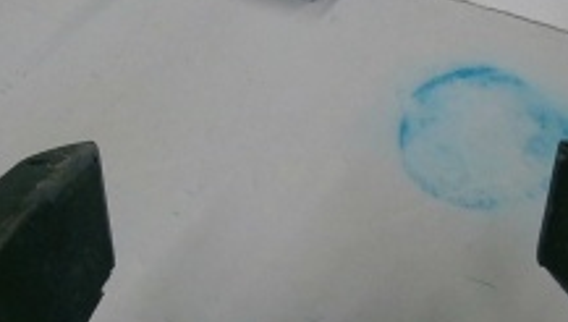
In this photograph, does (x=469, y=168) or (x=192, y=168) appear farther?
(x=192, y=168)

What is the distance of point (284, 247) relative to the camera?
14.6 centimetres

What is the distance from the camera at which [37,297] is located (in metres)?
0.075

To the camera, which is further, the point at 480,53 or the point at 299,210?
the point at 480,53

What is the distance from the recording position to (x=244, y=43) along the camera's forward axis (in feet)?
0.655

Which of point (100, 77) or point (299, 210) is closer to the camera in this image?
point (299, 210)

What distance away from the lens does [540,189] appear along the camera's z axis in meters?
0.140

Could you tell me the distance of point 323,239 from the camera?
0.145m

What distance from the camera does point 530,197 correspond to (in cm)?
13.9

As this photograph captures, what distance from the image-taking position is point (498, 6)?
0.182m

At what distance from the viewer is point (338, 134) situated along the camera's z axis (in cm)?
16.6

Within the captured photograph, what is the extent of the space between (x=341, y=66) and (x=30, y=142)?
0.106 metres

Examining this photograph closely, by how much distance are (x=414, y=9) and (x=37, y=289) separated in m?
0.154

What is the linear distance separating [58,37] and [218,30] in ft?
0.220

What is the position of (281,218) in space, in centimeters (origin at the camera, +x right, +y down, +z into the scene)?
(-0.1, 1.6, 15.2)

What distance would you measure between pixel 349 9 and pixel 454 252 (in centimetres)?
9.9

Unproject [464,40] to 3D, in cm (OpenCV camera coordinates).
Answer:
(5.6, -3.7, 17.7)

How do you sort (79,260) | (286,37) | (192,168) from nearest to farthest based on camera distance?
1. (79,260)
2. (192,168)
3. (286,37)

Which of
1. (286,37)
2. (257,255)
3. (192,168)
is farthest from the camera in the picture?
(286,37)

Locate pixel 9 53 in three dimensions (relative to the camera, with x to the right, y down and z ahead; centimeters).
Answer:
(-10.7, -4.1, 22.8)

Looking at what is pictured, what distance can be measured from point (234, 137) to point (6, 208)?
0.331ft

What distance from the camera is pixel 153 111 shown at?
7.43 inches

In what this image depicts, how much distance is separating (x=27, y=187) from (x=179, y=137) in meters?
0.097
